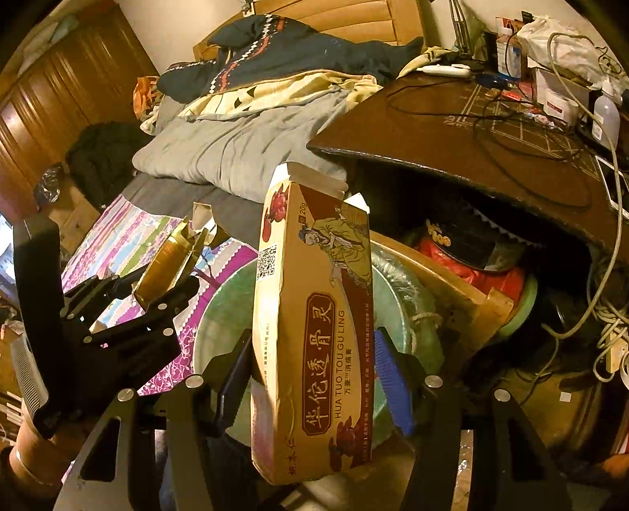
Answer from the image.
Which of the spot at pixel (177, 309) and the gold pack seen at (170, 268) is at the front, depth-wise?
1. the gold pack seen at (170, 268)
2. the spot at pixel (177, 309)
2.
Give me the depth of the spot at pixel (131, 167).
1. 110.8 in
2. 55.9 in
2.
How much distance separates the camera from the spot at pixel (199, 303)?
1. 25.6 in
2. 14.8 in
2.
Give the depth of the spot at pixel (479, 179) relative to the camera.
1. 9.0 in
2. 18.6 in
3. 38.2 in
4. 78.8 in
1.
